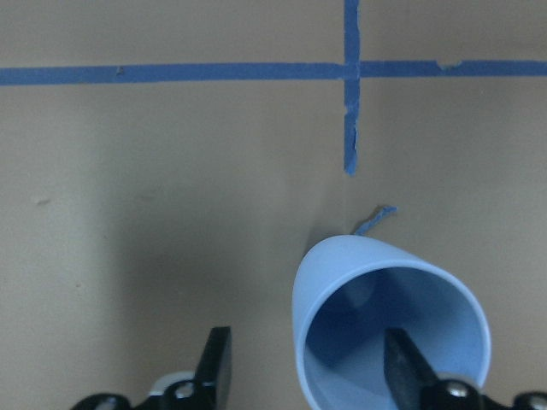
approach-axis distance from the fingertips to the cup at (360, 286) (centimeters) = 10
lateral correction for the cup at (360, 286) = right
